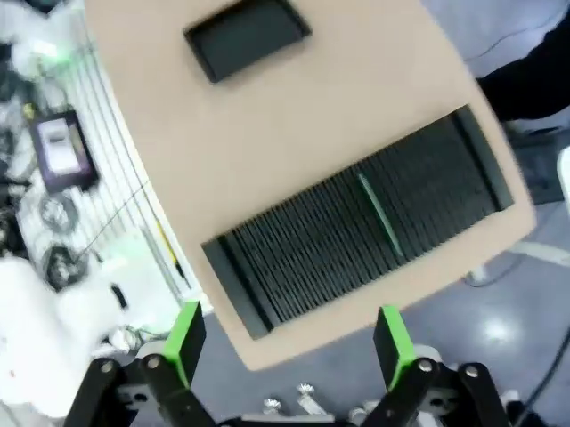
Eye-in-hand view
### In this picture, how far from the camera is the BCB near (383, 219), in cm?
47.0cm

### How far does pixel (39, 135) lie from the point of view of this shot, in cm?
58.9cm

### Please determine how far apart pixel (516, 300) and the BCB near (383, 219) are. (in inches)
55.4in

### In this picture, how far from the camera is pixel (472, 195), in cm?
45.5cm

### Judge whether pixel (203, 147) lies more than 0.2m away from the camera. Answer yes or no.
yes

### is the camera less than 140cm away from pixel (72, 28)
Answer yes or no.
yes

